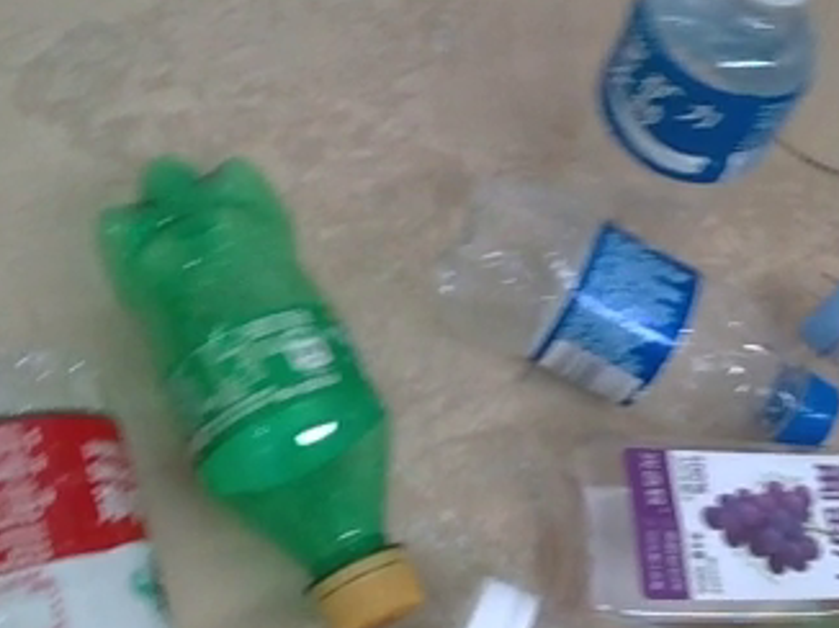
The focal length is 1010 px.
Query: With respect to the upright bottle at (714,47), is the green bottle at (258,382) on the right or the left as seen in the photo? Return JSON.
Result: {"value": "left"}
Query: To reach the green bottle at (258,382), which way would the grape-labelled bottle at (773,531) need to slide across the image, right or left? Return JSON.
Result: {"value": "left"}
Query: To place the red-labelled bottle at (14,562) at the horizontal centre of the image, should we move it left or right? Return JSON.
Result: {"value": "right"}
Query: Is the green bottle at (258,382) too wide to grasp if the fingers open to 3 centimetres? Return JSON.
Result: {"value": true}
